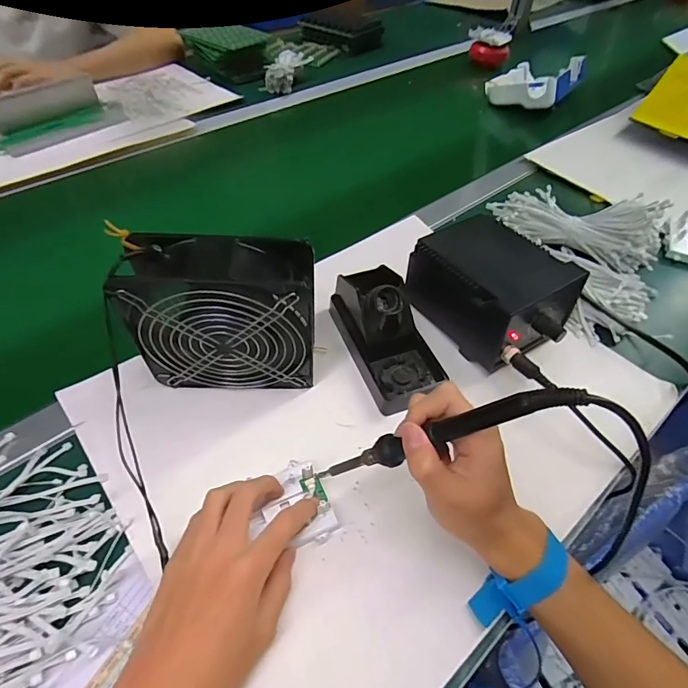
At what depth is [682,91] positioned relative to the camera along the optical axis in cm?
69.1

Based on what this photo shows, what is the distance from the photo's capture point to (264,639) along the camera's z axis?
10.65 inches

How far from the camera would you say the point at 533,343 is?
0.45 meters

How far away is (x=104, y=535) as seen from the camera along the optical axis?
32.8cm

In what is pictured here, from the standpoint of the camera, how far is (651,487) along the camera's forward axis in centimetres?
54.0

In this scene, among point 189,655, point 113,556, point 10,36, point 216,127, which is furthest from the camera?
point 10,36

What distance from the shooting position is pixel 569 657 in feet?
0.99

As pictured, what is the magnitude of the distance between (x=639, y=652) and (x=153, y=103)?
0.97 metres

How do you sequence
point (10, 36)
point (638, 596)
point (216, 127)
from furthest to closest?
point (10, 36) > point (216, 127) > point (638, 596)

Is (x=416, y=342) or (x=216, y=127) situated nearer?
(x=416, y=342)

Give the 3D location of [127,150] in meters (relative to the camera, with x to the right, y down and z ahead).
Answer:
(-0.351, -0.314, 0.694)

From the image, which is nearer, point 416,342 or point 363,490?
point 363,490

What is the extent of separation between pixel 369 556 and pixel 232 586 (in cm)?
11.9

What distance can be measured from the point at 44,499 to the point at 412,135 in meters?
1.02

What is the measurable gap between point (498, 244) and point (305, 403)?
263 millimetres

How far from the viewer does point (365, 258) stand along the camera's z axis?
55.9cm

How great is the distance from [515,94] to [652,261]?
1.483 ft

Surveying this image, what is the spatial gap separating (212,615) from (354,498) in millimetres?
145

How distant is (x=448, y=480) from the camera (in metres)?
0.27

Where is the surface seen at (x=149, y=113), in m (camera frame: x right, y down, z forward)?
(-0.342, -0.405, 0.749)

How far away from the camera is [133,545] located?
12.89 inches

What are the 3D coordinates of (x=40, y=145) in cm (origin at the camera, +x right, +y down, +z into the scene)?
(-48.2, -31.6, 67.9)

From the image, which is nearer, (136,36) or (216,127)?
(216,127)
